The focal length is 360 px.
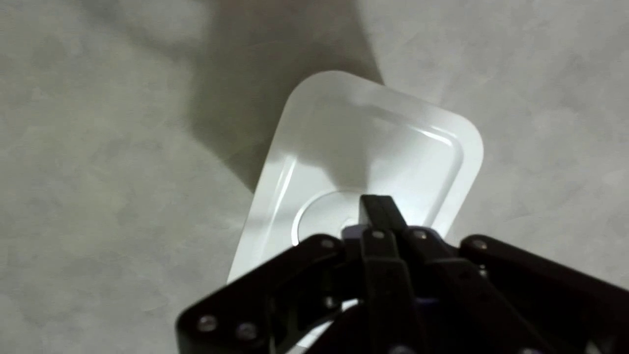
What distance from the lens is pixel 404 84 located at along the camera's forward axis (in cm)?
33.0

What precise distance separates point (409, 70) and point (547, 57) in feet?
0.415

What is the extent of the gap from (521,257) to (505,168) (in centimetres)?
28.0

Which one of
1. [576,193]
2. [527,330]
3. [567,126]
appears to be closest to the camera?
[527,330]

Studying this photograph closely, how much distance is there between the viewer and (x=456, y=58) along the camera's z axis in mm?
324

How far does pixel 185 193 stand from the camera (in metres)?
0.359

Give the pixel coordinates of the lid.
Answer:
(413, 157)

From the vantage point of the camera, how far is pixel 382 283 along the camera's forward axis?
94mm

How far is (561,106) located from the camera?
1.127 ft

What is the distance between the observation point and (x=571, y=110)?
0.345 m

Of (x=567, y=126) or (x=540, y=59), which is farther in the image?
(x=567, y=126)

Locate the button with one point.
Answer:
(319, 221)

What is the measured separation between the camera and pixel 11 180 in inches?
13.78

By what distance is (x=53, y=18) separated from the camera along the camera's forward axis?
30.5 centimetres

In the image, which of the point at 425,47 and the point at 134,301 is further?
the point at 134,301

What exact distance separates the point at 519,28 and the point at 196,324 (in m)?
0.354

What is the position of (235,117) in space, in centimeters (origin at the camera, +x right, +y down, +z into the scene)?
(-7.5, -5.8, 33.5)

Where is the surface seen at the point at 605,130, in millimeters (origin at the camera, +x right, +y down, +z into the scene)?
(283, -48, 353)

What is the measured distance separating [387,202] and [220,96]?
0.224 m
